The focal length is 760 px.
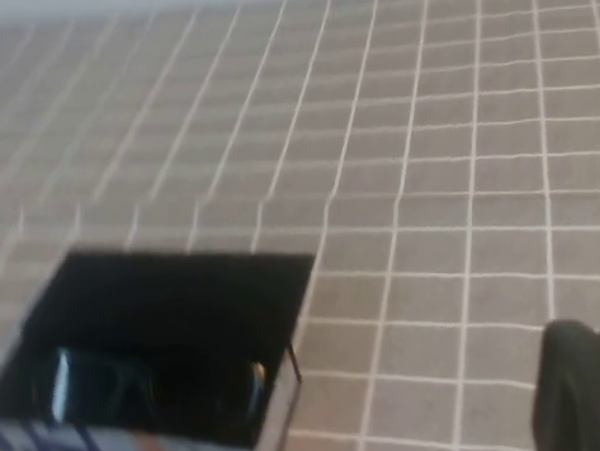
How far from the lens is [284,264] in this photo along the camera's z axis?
447 mm

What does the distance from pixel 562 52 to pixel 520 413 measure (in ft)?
1.116

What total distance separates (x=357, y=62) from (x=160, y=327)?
1.088 ft

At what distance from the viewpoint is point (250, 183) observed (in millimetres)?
568

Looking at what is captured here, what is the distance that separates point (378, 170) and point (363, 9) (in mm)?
238

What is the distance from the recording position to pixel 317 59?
677 mm

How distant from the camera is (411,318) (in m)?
0.453

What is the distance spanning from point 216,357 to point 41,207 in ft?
0.912

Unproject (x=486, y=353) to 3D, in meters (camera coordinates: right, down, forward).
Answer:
(0.104, 0.072, 0.427)

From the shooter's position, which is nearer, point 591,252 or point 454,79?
point 591,252

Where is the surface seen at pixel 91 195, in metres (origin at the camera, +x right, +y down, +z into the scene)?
(-0.167, -0.024, 0.615)

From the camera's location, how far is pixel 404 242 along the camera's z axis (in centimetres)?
49.9

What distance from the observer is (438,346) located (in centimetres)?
43.6

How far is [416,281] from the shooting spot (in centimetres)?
47.3

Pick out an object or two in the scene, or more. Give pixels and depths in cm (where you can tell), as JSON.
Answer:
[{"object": "glasses", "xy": [151, 385]}, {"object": "case", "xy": [178, 299], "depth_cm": 44.2}]

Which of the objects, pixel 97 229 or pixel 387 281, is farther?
pixel 97 229

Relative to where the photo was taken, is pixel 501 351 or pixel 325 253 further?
pixel 325 253

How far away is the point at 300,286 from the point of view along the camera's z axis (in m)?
0.435
